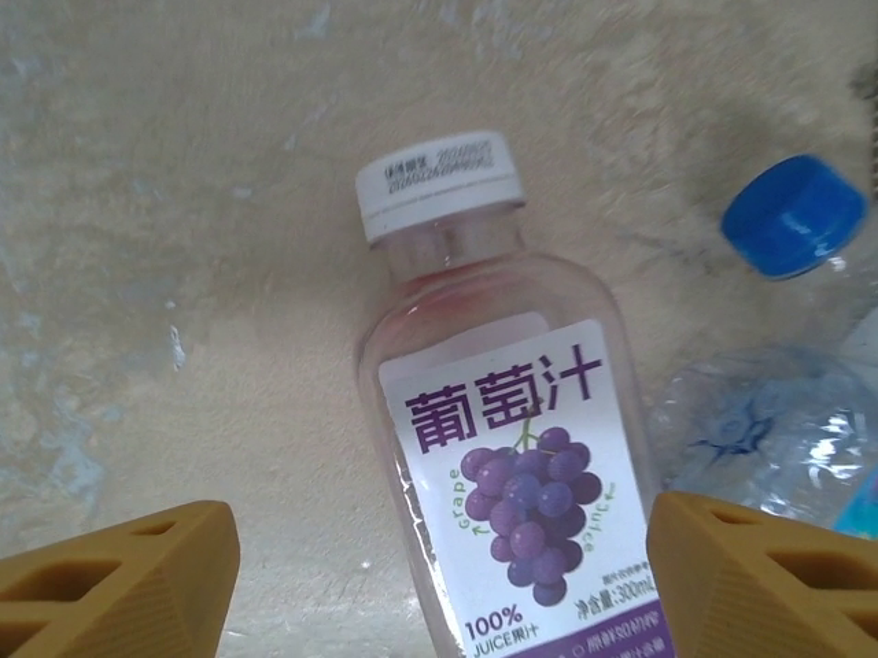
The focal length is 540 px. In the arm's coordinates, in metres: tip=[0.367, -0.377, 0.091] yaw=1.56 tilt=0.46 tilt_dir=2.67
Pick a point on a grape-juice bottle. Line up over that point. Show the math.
Grape-juice bottle: at (498, 387)
Going straight down, the gripper lands at: (411, 472)
Offset right in the picture ≈ 0.020 m
Offset up in the picture ≈ 0.019 m
Picture right, in the arm's axes = (cos(yaw), sin(yaw)) = (cos(1.56), sin(1.56)) = (0.011, 1.000)
Picture up, in the arm's axes = (-sin(yaw), cos(yaw)) = (-1.000, 0.011)
Move = offset right × picture right + offset up × picture up = 0.020 × (0.011, 1.000) + 0.019 × (-1.000, 0.011) = (-0.019, 0.020) m
New position = tip + move = (0.367, -0.377) + (-0.019, 0.020) = (0.348, -0.357) m
Distance to move = √((-0.019)² + 0.020²) = 0.028 m
Already lined up (within 0.02 m)? 0.028 ≥ 0.02, so no
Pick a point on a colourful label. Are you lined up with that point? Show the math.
Colourful label: at (511, 432)
Going straight down, the gripper lands at: (411, 472)
Offset right in the picture ≈ 0.023 m
Offset up in the picture ≈ 0.008 m
Picture right, in the arm's axes = (cos(yaw), sin(yaw)) = (cos(1.56), sin(1.56)) = (0.011, 1.000)
Picture up, in the arm's axes = (-sin(yaw), cos(yaw)) = (-1.000, 0.011)
Move = offset right × picture right + offset up × picture up = 0.023 × (0.011, 1.000) + 0.008 × (-1.000, 0.011) = (-0.008, 0.023) m
New position = tip + move = (0.367, -0.377) + (-0.008, 0.023) = (0.359, -0.354) m
Distance to move = √((-0.008)² + 0.023²) = 0.024 m
Lined up (within 0.02 m)? 0.024 ≥ 0.02, so no
